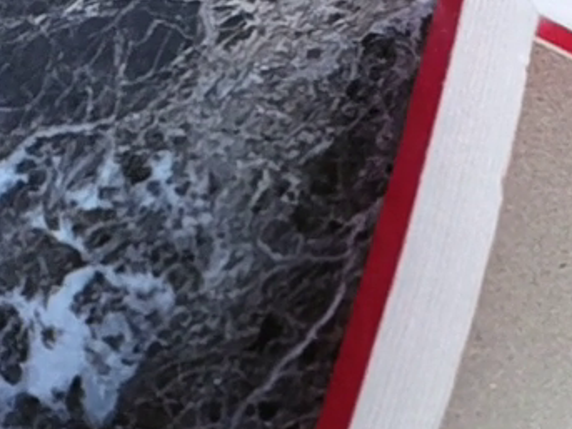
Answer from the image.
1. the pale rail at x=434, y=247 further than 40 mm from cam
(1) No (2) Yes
2
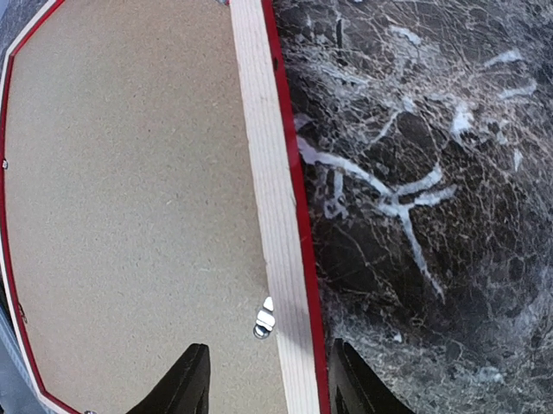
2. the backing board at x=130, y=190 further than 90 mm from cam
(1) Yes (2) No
1
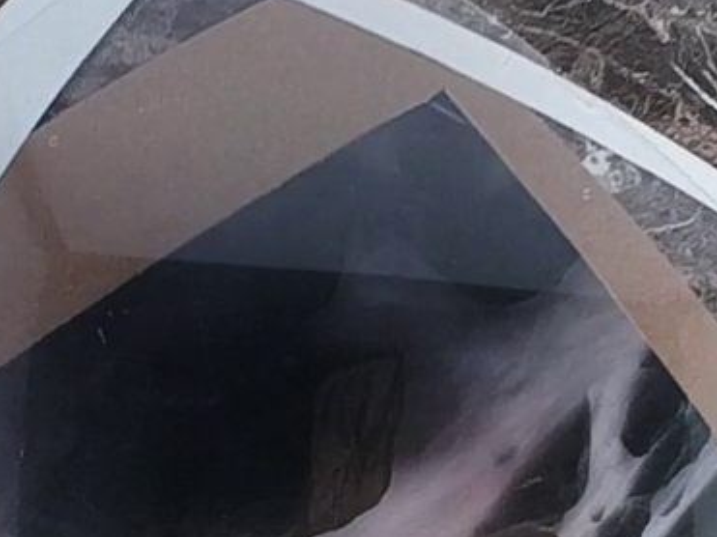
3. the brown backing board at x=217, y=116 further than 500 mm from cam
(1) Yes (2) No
2
